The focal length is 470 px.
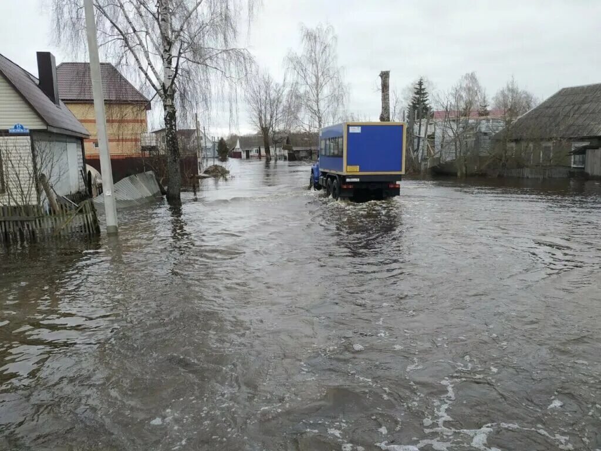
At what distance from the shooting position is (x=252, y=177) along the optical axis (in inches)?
1527

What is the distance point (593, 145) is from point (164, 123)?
26507mm

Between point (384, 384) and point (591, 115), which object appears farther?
point (591, 115)

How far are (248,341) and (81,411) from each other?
186cm

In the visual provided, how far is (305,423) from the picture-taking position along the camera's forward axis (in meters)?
3.69

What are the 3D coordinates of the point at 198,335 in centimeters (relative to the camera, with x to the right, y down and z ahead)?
(-118, 126, 546)

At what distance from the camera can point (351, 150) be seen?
17094mm

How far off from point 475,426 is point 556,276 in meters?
4.97

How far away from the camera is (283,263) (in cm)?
881

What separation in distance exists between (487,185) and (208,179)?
790 inches

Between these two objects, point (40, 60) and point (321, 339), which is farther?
point (40, 60)

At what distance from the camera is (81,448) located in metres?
3.39

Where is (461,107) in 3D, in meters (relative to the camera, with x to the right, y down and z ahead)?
(13.97, -10.26, 40.97)

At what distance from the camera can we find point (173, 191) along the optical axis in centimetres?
2075

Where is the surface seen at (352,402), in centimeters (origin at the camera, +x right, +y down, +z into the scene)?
(44, 149, 397)

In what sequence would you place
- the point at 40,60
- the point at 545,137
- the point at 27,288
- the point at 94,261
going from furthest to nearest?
the point at 545,137, the point at 40,60, the point at 94,261, the point at 27,288

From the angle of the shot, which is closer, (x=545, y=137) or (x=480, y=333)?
(x=480, y=333)

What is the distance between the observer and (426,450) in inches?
131

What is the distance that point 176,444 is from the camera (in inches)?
135

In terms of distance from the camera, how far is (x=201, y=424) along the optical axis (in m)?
3.68

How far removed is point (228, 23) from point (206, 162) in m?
48.4

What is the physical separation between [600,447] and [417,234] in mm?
8529

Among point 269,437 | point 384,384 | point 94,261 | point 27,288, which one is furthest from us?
point 94,261
